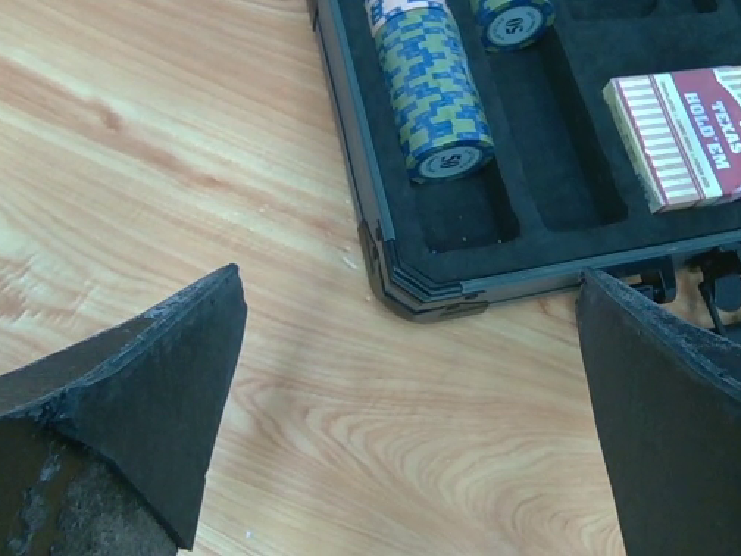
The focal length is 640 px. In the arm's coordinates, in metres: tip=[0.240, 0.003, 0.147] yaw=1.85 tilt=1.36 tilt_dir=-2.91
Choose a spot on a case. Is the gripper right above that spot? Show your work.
Case: at (480, 240)
Spot straight below the gripper: (345, 391)
Error right in the picture ≈ 0.052 m
Error up in the picture ≈ 0.062 m
Picture right, in the arm's axes = (cos(yaw), sin(yaw)) = (cos(1.85), sin(1.85)) = (-0.276, 0.961)
Picture up, in the arm's axes = (-sin(yaw), cos(yaw)) = (-0.961, -0.276)
Move = error right × picture right + error up × picture up = 0.052 × (-0.276, 0.961) + 0.062 × (-0.961, -0.276) = (-0.074, 0.033) m
Goal = tip + move = (0.240, 0.003) + (-0.074, 0.033) = (0.166, 0.036) m
Distance to move = √((-0.074)² + 0.033²) = 0.081 m
Lined up (within 0.02 m)? 0.081 ≥ 0.02, so no
